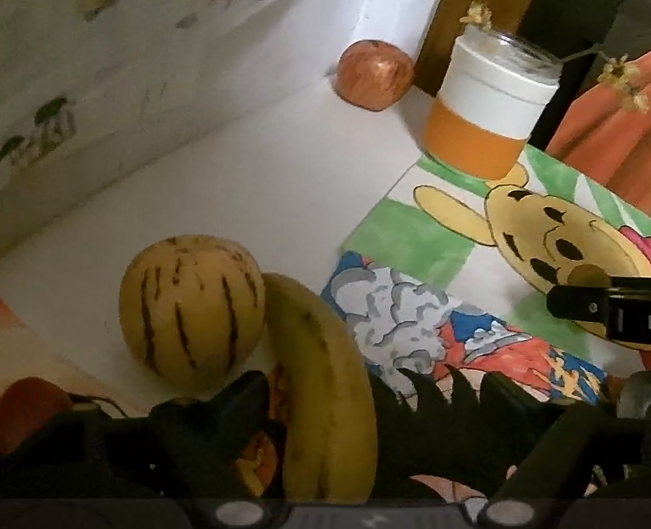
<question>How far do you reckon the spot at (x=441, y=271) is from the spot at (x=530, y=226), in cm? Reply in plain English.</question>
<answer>Somewhere around 11.3 centimeters.</answer>
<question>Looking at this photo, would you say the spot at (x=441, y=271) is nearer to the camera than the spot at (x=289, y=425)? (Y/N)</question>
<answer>N</answer>
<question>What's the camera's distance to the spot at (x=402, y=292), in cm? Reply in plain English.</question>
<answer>22.6 centimeters or so.</answer>
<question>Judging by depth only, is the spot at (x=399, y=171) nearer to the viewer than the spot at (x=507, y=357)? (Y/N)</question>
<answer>N</answer>
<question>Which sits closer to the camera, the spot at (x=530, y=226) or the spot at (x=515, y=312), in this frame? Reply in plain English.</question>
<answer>The spot at (x=515, y=312) is nearer.</answer>
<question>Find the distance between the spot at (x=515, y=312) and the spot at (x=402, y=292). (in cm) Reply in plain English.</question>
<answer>It comes to 6.8 centimeters.</answer>
